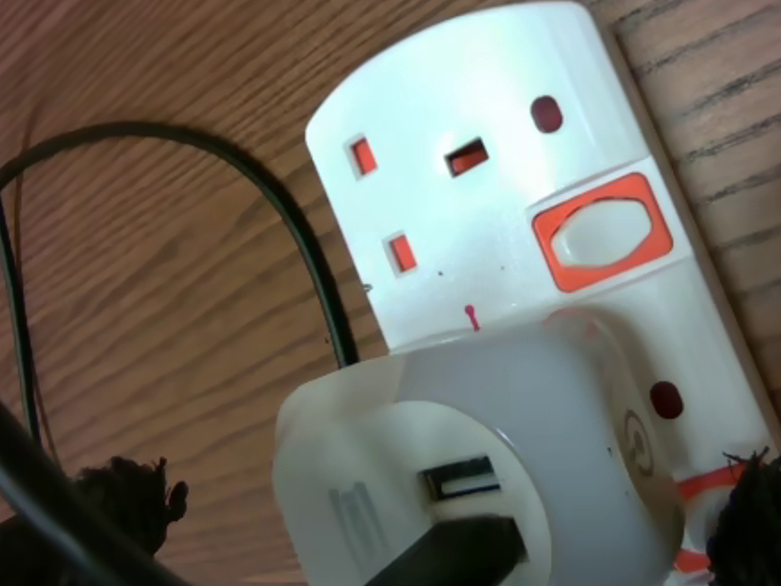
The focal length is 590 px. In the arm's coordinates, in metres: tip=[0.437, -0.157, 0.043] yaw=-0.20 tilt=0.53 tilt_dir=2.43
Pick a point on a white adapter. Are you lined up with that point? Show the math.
White adapter: at (474, 462)
Going straight down, the gripper lands at: (449, 493)
Offset right in the picture ≈ 0.009 m
Offset up in the picture ≈ 0.012 m
Picture right, in the arm's axes = (cos(yaw), sin(yaw)) = (cos(-0.20), sin(-0.20)) = (0.980, -0.199)
Picture up, in the arm's axes = (-sin(yaw), cos(yaw)) = (0.199, 0.980)
Move = offset right × picture right + offset up × picture up = 0.009 × (0.980, -0.199) + 0.012 × (0.199, 0.980) = (0.011, 0.010) m
Goal = tip + move = (0.437, -0.157) + (0.011, 0.010) = (0.448, -0.147) m
Length of the move = √(0.011² + 0.010²) = 0.015 m
Lined up (within 0.02 m)? 0.015 < 0.02, so yes
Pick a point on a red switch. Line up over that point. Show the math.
Red switch: at (604, 230)
Going straight down, the gripper lands at: (449, 493)
Offset right in the picture ≈ 0.017 m
Offset up in the picture ≈ 0.041 m
Picture right, in the arm's axes = (cos(yaw), sin(yaw)) = (cos(-0.20), sin(-0.20)) = (0.980, -0.199)
Picture up, in the arm's axes = (-sin(yaw), cos(yaw)) = (0.199, 0.980)
Move = offset right × picture right + offset up × picture up = 0.017 × (0.980, -0.199) + 0.041 × (0.199, 0.980) = (0.025, 0.037) m
Goal = tip + move = (0.437, -0.157) + (0.025, 0.037) = (0.462, -0.120) m
Length of the move = √(0.025² + 0.037²) = 0.045 m
Lined up before moving (within 0.02 m)? 0.045 ≥ 0.02, so no
